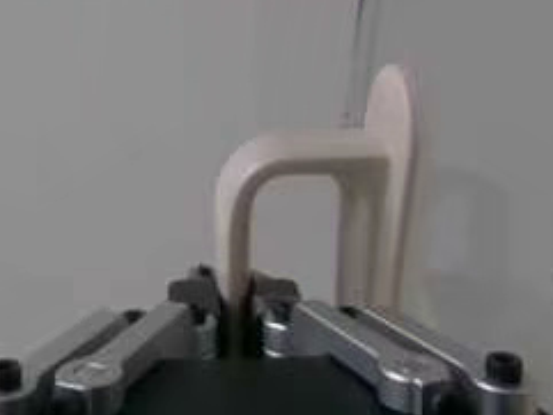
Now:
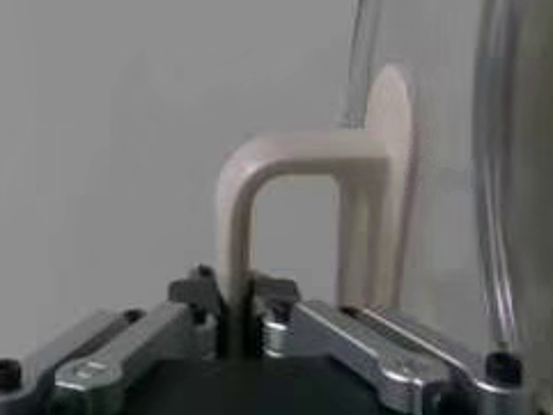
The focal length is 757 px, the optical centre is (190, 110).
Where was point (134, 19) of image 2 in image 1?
out of view
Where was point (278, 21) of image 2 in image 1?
out of view
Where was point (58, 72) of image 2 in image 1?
out of view
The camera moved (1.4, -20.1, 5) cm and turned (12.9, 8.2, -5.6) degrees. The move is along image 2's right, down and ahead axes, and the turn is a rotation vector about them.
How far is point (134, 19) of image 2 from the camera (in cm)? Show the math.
Same point in image 1: out of view, so can't triangulate
Estimated depth ≈ 52.2 cm
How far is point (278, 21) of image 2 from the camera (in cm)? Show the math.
Same point in image 1: out of view, so can't triangulate
Estimated depth ≈ 51.7 cm
